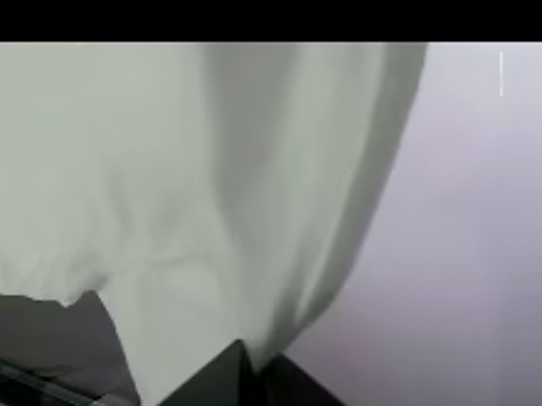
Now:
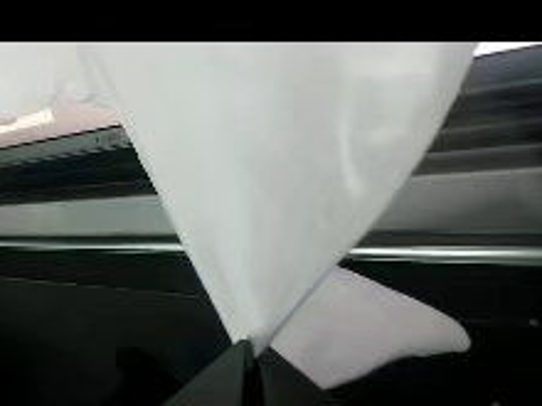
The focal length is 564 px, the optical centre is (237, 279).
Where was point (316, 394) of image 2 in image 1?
on the gripper
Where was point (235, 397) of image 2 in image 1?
on the gripper
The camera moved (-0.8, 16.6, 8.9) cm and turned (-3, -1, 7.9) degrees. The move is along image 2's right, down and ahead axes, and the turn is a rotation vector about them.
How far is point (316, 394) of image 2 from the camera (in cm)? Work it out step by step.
Match in image 1: it moves with the camera, so can't triangulate
Estimated depth ≈ 12.6 cm
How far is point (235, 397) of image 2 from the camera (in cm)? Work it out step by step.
Match in image 1: it moves with the camera, so can't triangulate
Estimated depth ≈ 12.4 cm
